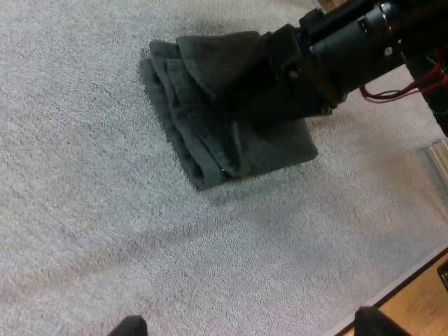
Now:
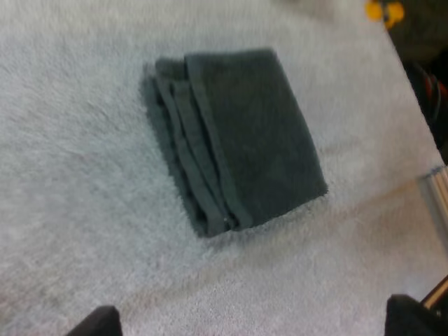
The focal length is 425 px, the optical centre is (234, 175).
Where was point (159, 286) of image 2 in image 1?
[162, 230]
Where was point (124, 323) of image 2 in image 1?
[133, 258]
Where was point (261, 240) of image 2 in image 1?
[256, 198]
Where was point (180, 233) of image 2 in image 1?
[180, 189]
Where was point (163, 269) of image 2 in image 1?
[165, 217]
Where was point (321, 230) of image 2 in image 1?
[316, 192]
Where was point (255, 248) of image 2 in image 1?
[251, 205]
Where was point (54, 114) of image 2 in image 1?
[65, 91]
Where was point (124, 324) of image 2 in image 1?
[133, 259]
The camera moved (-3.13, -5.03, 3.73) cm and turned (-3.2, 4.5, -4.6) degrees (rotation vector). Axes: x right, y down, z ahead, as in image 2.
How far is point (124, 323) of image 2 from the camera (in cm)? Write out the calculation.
Same point in image 1: (133, 258)
Lens distortion: small
Corrected for the turn = (133, 258) rotated by (3.2, -4.5, 4.6) degrees = (93, 225)
Shift in y = 225 - 323 = -98 px
Pixels from centre = 225 - 175 = 50 px
Depth = (focal length * move down - pixels from centre * move ahead) / shift = (425 * (-5.03) - 50 * 3.73) / (-98) = (-2137.75 - 186.5) / (-98) = -2324.25 / (-98) = 23.7 cm
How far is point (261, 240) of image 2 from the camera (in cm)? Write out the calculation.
Same point in image 1: (256, 198)
Lens distortion: small
Corrected for the turn = (256, 198) rotated by (3.2, -4.5, 4.6) degrees = (222, 175)
Shift in y = 175 - 240 = -65 px
Pixels from centre = 175 - 175 = 0 px
Depth = (focal length * move down - pixels from centre * move ahead) / shift = (425 * (-5.03) - 0 * 3.73) / (-65) = (-2137.75 - 0) / (-65) = -2137.75 / (-65) = 32.9 cm
